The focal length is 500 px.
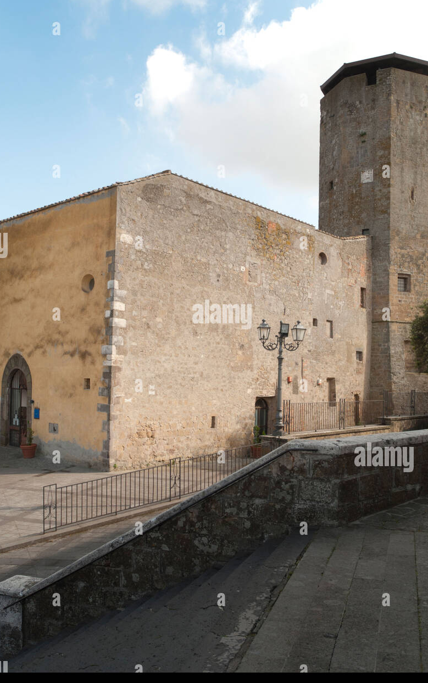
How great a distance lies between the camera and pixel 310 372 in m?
20.2

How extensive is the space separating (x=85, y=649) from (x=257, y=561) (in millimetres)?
1683

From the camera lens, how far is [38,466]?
1468 centimetres

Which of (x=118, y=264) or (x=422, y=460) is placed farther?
(x=118, y=264)

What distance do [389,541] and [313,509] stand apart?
76 centimetres

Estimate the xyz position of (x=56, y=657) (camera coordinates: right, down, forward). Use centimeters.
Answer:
(-139, 279, 448)

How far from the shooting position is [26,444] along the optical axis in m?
15.8

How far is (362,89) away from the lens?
80.0ft

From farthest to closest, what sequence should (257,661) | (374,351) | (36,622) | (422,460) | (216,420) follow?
(374,351) → (216,420) → (422,460) → (36,622) → (257,661)

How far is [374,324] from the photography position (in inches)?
945

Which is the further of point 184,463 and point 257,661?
point 184,463

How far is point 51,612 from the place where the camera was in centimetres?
522

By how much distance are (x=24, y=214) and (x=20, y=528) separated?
1116 centimetres

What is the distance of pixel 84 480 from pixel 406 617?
33.9ft

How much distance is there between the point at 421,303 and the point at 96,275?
662 inches

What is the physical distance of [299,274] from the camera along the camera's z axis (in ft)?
64.9

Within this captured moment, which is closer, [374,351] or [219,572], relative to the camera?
[219,572]

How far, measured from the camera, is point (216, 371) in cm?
1657

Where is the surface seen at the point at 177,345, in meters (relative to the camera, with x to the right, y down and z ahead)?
(-1.10, 0.11, 15.39)

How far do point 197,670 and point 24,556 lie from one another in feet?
19.0

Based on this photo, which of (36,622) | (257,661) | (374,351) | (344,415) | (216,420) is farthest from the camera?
(374,351)

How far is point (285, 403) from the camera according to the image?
19.0 metres

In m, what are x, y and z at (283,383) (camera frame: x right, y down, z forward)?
(2.63, 1.58, 18.98)
